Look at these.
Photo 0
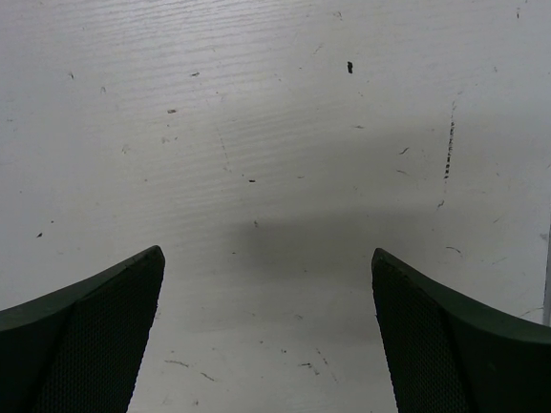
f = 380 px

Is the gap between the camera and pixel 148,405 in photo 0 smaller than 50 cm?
yes
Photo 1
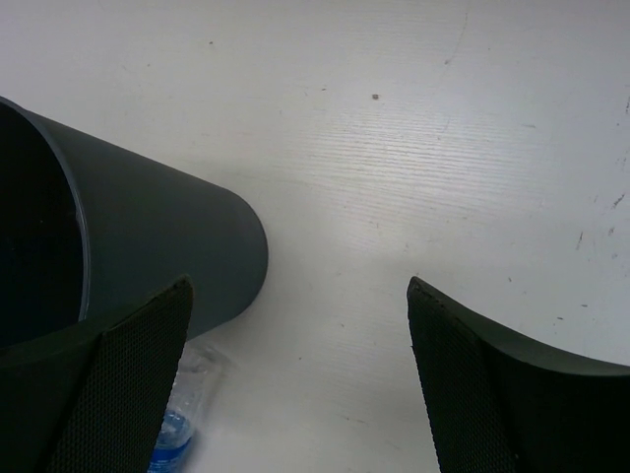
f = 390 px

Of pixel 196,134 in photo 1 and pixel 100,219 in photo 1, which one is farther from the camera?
pixel 196,134 in photo 1
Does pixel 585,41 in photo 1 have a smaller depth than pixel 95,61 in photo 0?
no
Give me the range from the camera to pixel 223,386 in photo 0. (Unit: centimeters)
25.1 cm
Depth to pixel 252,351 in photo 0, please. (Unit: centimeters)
23.9 cm
